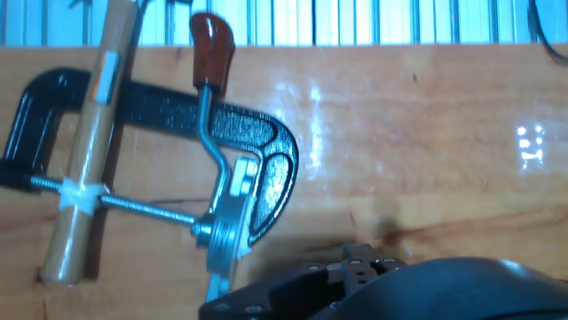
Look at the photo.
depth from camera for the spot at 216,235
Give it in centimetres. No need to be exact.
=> Its depth is about 34 cm.
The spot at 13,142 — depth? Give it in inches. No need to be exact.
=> I'd estimate 16 in.
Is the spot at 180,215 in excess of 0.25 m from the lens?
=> yes
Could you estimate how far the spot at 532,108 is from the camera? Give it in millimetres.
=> Around 448 mm.
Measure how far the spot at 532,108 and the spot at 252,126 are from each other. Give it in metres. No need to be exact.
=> 0.31 m or so.
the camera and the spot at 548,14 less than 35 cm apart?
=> no
